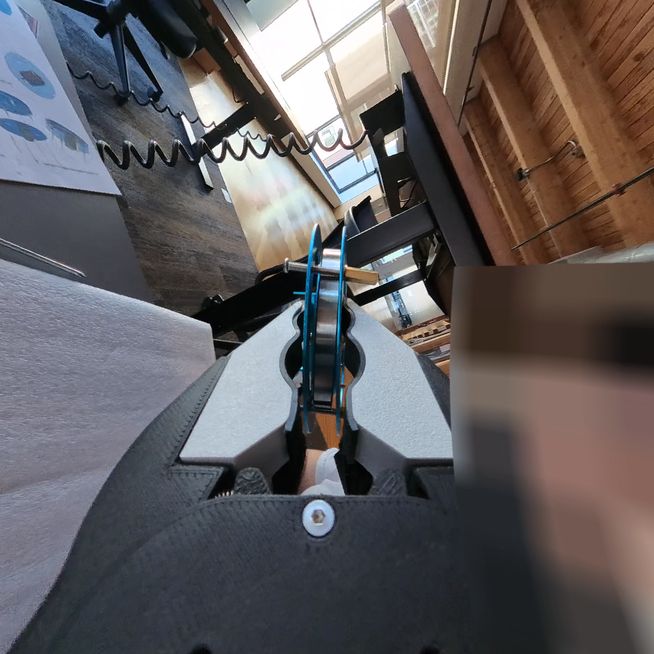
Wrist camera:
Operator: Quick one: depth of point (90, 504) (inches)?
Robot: 8.3 in.
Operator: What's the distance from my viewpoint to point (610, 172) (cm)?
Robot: 271.7 cm.
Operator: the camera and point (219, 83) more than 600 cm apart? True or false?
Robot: False.
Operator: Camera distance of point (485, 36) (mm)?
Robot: 3905 mm.
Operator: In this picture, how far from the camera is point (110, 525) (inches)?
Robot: 2.1 in.
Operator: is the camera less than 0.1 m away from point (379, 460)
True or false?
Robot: True.
